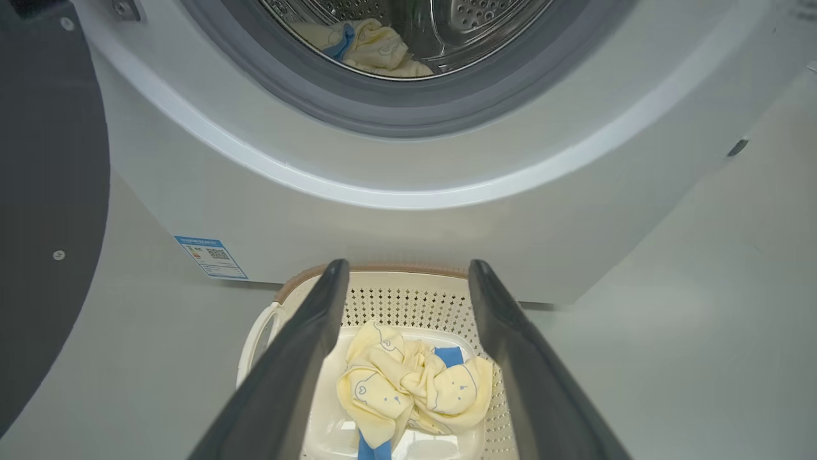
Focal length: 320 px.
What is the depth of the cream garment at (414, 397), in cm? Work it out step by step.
Physical size ≈ 17.9 cm
Edge pixels: (343, 374), (481, 420)
Size in the image = √((481 - 343)² + (420 - 374)²) = 145 px
Depth = focal length × physical size / size in the image = 320 × 17.9 / 145 = 39.5 cm
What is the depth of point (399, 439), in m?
0.375
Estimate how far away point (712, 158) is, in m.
0.268
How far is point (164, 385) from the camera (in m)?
0.440
